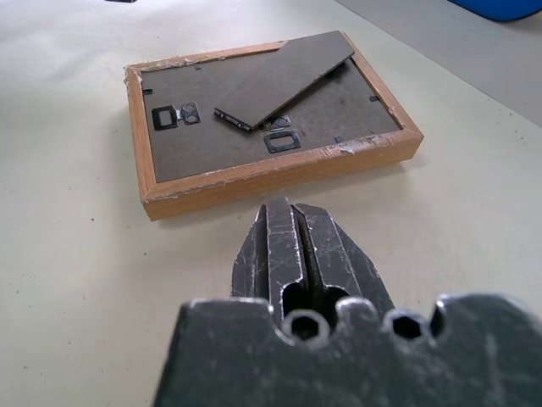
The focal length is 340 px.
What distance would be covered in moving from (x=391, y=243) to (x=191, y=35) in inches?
9.35

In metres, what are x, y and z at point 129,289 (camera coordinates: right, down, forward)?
(-0.064, 0.040, 0.155)

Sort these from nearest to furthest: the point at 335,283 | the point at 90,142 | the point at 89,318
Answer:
the point at 335,283, the point at 89,318, the point at 90,142

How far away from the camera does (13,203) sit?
183mm

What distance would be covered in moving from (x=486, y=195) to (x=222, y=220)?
0.159 meters

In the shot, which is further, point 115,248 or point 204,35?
point 204,35

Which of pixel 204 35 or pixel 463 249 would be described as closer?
pixel 463 249

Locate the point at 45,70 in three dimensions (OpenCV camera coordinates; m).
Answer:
(-0.168, -0.100, 0.250)

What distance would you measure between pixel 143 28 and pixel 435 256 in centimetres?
29.0

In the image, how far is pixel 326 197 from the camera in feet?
0.632

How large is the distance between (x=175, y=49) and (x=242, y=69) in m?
0.079

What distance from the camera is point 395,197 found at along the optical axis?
0.644 ft

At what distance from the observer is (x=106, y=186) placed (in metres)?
0.190

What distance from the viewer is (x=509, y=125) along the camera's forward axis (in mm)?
240

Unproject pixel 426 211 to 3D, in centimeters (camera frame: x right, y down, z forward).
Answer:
(9.2, 0.5, 19.2)

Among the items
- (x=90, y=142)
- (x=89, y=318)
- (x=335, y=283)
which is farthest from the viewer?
(x=90, y=142)

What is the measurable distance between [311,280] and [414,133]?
16.1 centimetres

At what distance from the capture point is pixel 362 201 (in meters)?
0.193

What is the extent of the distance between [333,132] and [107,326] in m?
0.154

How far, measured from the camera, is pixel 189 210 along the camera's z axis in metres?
0.179

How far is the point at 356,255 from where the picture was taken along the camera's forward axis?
71 mm

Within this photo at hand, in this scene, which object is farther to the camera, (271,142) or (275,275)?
(271,142)

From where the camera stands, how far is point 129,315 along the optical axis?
5.85 inches
